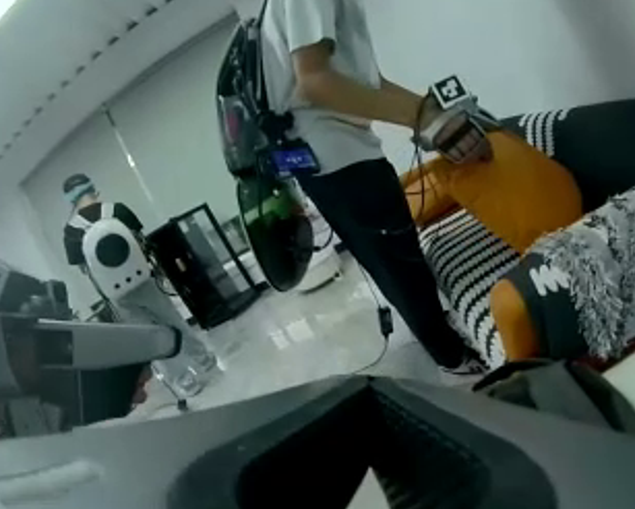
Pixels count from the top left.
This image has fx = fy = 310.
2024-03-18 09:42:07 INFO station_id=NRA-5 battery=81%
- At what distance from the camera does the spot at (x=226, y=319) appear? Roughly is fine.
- 2.89 m
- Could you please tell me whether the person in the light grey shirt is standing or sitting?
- Standing upright
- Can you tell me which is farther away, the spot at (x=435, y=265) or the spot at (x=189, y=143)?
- the spot at (x=189, y=143)
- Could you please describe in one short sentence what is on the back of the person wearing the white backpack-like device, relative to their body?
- A white device with a round black circle is on the person's back.
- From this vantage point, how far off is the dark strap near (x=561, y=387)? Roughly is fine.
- 0.30 m
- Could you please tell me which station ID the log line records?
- The log line records the station ID as NRA-5.
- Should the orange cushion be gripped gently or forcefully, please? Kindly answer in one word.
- Gently
